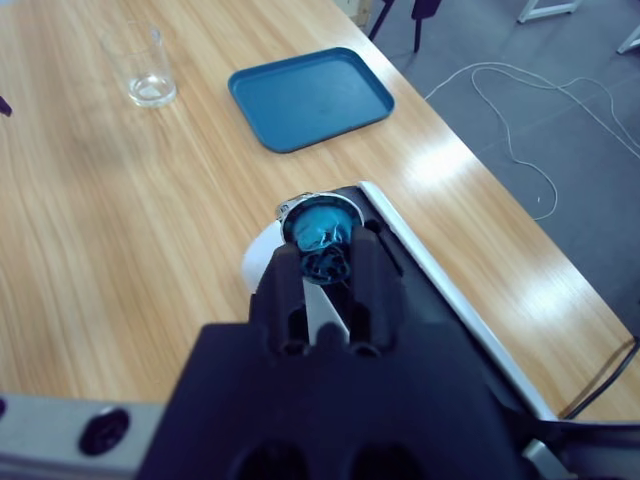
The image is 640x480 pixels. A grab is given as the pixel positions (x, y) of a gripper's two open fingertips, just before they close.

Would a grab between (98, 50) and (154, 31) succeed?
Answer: No

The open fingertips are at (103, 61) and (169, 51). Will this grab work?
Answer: Yes

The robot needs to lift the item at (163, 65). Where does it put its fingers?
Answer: [[108, 72], [170, 55]]

